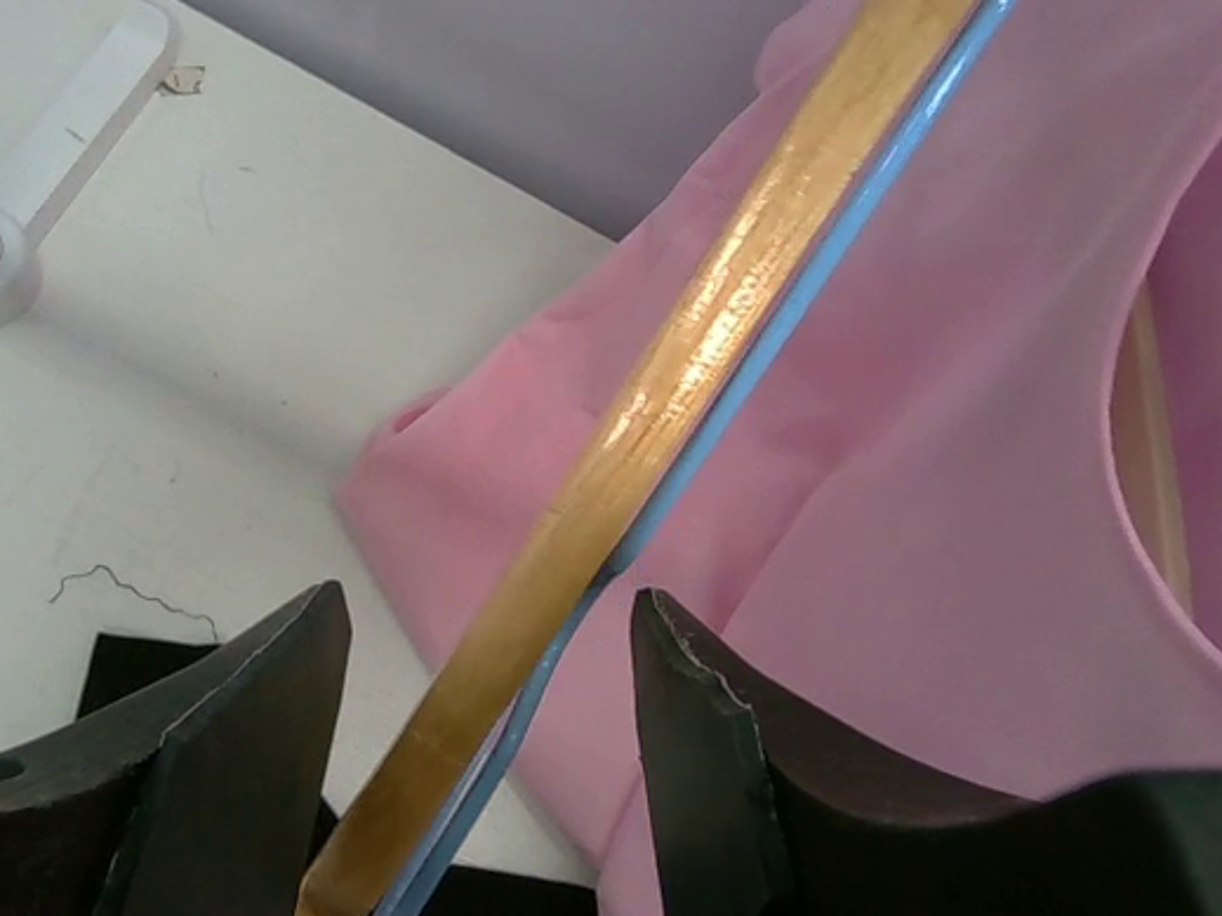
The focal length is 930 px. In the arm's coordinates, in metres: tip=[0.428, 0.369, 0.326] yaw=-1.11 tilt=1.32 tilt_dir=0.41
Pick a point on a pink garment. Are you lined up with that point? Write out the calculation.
Pink garment: at (905, 538)
Where the gripper would land, going straight down: (486, 606)
Gap right in the picture ≈ 0.141 m
Gap up in the picture ≈ 0.059 m
Picture right, in the arm's axes = (cos(yaw), sin(yaw)) = (cos(-1.11), sin(-1.11)) = (0.445, -0.896)
Picture up, in the arm's axes = (-sin(yaw), cos(yaw)) = (0.896, 0.445)
Move = gap right · picture right + gap up · picture up = 0.141 · (0.445, -0.896) + 0.059 · (0.896, 0.445) = (0.116, -0.100) m
Goal = tip + move = (0.428, 0.369) + (0.116, -0.100) = (0.544, 0.269) m
Distance to move = √(0.116² + (-0.100)²) = 0.153 m
Lined up (within 0.02 m)? 0.153 ≥ 0.02, so no
